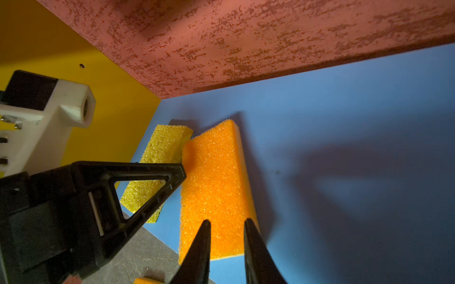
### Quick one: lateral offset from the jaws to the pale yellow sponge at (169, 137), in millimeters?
81 left

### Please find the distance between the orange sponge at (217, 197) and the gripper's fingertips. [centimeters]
4.3

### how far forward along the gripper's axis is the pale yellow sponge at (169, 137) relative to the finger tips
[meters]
0.145

